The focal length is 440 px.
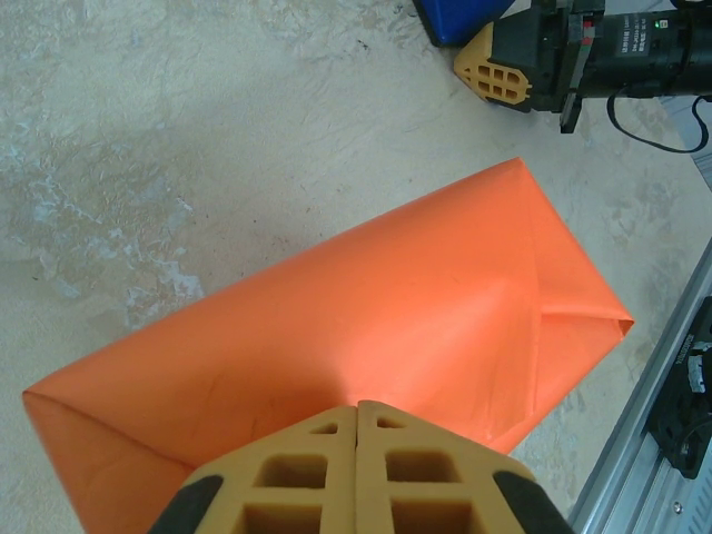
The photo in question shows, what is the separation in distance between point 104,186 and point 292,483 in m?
0.202

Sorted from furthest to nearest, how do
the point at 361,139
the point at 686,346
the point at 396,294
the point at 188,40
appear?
the point at 686,346 → the point at 361,139 → the point at 188,40 → the point at 396,294

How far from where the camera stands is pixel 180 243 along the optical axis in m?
0.232

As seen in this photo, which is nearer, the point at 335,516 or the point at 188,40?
the point at 335,516

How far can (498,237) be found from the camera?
12.2 centimetres

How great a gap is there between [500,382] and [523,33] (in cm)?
30.2

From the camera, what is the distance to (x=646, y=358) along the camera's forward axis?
40.7 centimetres

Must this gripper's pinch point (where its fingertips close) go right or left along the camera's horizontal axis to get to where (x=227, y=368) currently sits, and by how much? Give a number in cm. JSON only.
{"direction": "left", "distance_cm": 2.6}

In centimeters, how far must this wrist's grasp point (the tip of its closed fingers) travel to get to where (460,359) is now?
3.0

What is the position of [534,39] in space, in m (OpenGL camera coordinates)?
(0.134, 0.165, -0.315)

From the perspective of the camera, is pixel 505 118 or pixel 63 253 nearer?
pixel 63 253

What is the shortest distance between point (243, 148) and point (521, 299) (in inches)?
7.75

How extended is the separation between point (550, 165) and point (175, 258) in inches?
13.12

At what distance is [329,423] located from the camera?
0.082m

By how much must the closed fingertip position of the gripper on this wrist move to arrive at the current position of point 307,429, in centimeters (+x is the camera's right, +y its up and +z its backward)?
(-0.9, 0.4, 1.5)

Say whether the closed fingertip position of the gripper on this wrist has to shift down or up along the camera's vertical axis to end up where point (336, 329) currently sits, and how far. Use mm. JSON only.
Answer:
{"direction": "up", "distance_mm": 20}

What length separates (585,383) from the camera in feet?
1.184

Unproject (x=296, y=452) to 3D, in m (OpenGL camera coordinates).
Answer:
(-0.009, -0.031, -0.071)

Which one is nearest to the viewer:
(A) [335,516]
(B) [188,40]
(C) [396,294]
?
(A) [335,516]

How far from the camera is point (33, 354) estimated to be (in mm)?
193

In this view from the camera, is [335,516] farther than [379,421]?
No

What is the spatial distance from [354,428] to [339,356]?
0.73 inches

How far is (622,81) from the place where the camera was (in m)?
0.309

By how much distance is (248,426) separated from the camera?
86 millimetres

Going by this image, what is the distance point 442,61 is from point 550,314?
0.294 m

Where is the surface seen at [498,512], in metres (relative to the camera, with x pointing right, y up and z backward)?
(0.019, -0.031, -0.054)

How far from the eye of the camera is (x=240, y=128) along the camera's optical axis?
26.1 cm
